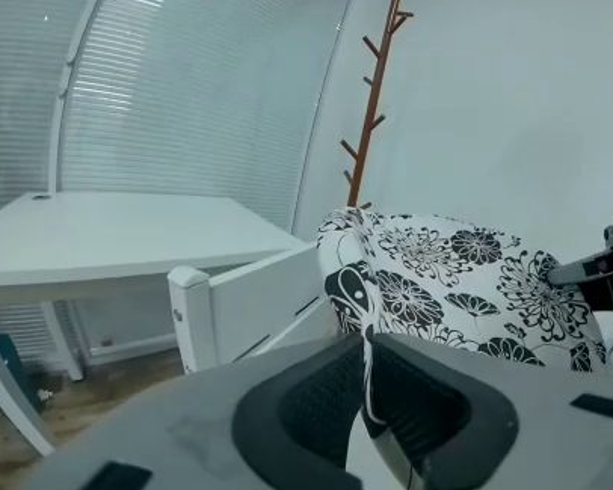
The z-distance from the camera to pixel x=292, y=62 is 100.9 centimetres.
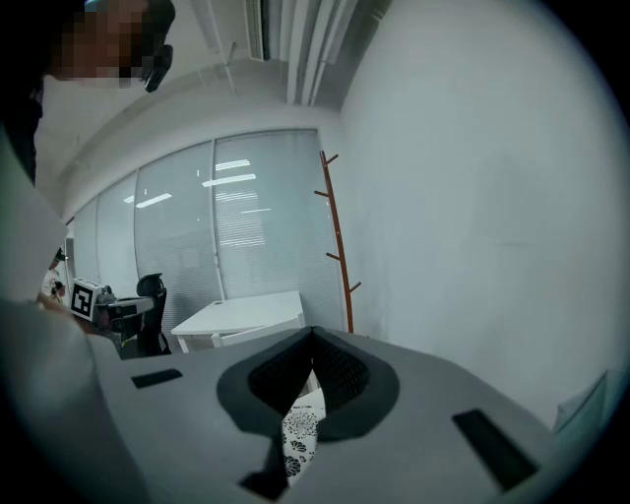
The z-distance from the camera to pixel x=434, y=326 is 62.6 centimetres.
